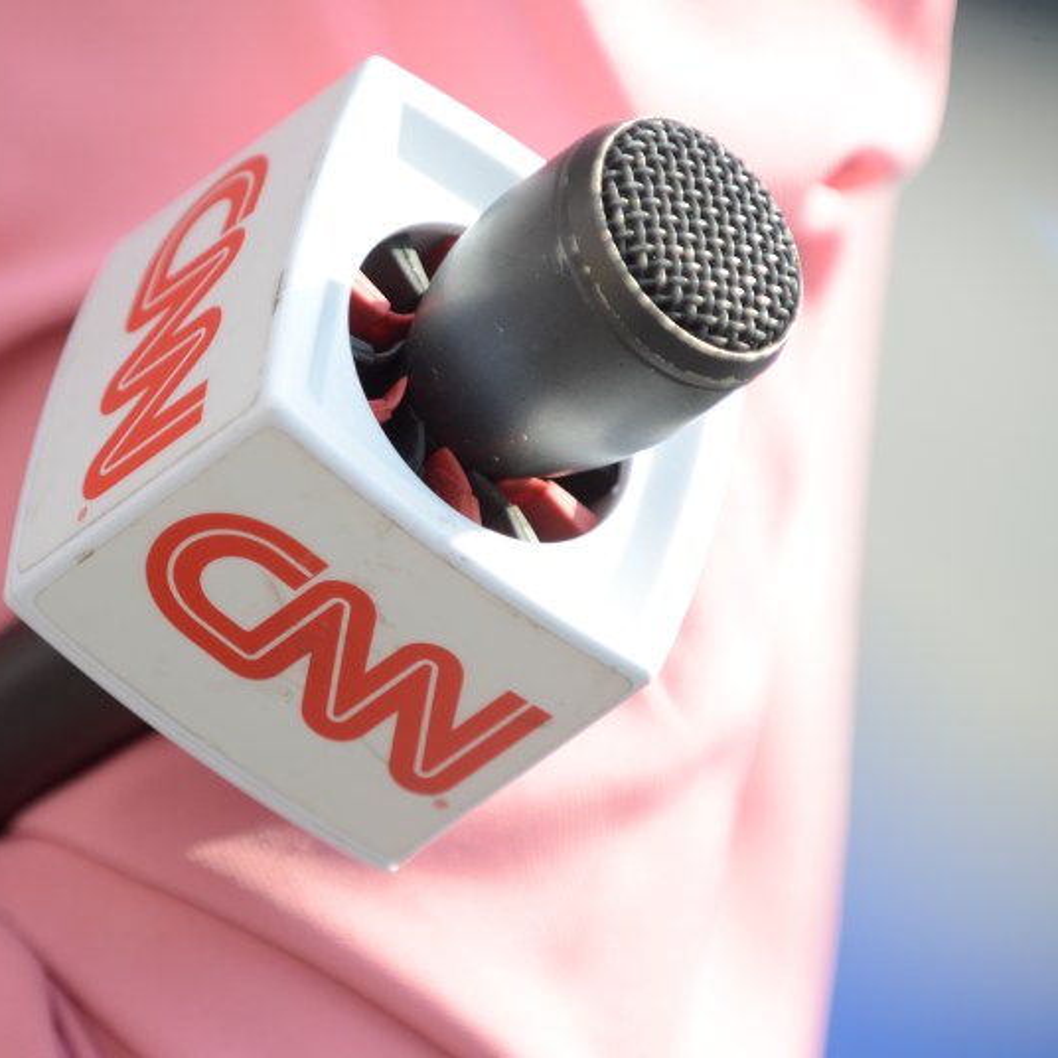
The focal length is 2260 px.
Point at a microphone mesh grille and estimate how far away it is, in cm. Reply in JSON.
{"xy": [699, 235], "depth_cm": 30.9}
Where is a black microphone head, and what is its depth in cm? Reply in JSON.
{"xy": [604, 302], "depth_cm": 30.8}
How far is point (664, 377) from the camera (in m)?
0.312
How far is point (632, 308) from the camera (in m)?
0.306
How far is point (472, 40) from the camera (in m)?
0.481
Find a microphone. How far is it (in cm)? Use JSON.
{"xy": [360, 478], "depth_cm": 32.7}
